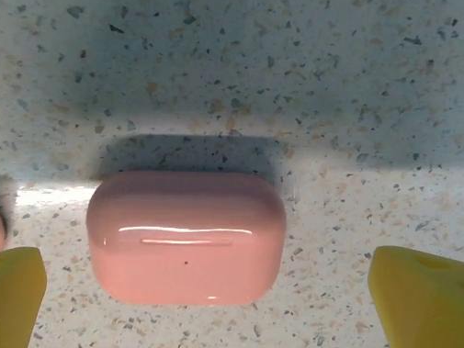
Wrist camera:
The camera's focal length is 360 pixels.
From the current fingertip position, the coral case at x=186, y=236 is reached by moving 6 millimetres to the left, 0 millimetres up and 10 millimetres forward.
